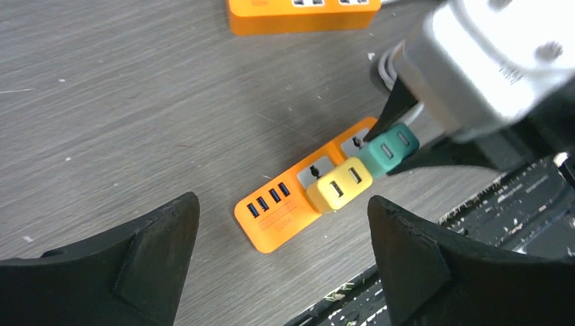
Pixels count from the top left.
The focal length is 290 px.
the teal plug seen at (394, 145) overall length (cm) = 4
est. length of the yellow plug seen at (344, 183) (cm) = 5
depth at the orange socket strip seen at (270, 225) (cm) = 25
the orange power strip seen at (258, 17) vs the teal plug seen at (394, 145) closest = teal plug
